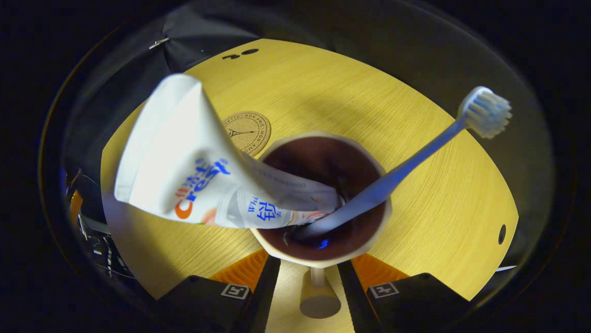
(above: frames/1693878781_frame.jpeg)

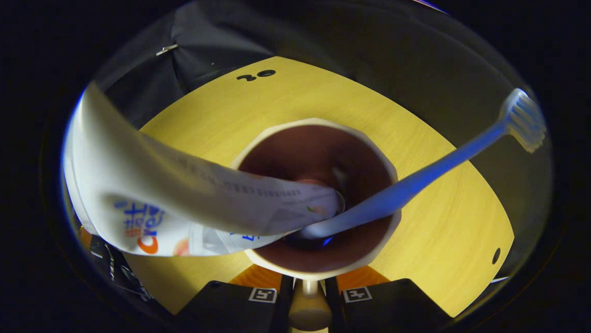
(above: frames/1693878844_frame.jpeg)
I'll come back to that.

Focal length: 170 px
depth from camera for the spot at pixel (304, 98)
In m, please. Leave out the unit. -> 0.350
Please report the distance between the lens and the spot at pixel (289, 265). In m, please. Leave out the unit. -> 0.075
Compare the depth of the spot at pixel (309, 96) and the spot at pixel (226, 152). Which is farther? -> spot at pixel (309, 96)
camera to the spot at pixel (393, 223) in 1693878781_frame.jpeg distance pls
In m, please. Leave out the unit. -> 0.171
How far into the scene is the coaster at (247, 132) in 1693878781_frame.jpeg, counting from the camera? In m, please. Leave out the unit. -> 0.246
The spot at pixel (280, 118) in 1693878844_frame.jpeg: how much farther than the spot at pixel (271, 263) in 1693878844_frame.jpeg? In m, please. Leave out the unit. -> 0.248
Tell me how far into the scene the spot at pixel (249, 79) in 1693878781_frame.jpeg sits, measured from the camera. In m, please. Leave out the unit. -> 0.311
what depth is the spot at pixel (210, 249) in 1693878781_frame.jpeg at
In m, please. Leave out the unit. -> 0.175
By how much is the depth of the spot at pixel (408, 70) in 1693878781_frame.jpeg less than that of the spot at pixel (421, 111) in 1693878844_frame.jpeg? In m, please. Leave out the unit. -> 0.046
